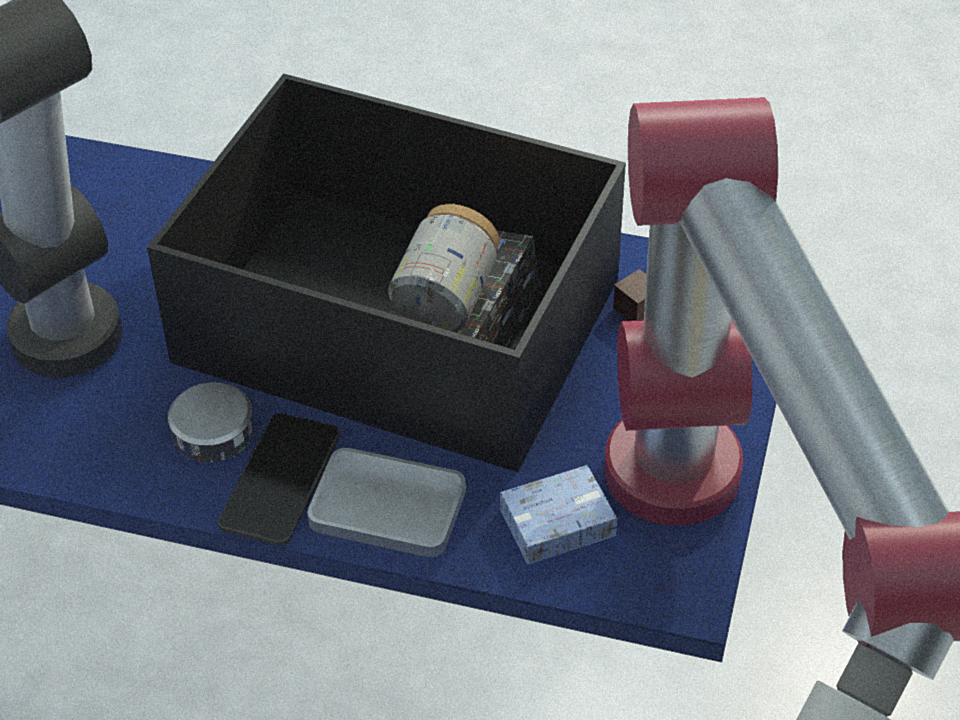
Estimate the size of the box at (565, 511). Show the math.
Physical size ≈ 9.7 cm
Opposite edges: (510, 529), (605, 499)
Apparent size = √((605 - 510)² + (529 - 499)²) = 100 px
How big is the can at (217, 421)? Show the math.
Physical size ≈ 8.3 cm
Opposite edges: (170, 428), (252, 416)
Apparent size = √((252 - 170)² + (428 - 416)²) = 83 px
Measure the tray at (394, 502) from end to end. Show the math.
Physical size ≈ 14.4 cm
Opposite edges: (318, 486), (456, 516)
Apparent size = √((456 - 318)² + (516 - 486)²) = 141 px
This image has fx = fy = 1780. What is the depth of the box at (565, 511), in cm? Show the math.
Depth = focal length · physical size / apparent size = 1780 · 9.7 / 100 = 172.7 cm
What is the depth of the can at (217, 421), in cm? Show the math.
Depth = focal length · physical size / apparent size = 1780 · 8.3 / 83 = 178.0 cm
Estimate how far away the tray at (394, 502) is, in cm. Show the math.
Depth = focal length · physical size / apparent size = 1780 · 14.4 / 141 = 181.8 cm
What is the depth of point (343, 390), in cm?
180.9
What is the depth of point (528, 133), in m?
3.233
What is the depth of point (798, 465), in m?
2.697
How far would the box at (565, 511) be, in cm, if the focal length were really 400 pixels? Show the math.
Depth = focal length · physical size / apparent size = 400 · 9.7 / 100 = 38.8 cm
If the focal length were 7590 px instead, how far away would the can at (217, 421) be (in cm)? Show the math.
Depth = focal length · physical size / apparent size = 7590 · 8.3 / 83 = 759.0 cm
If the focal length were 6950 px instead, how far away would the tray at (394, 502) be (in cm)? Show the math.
Depth = focal length · physical size / apparent size = 6950 · 14.4 / 141 = 709.8 cm
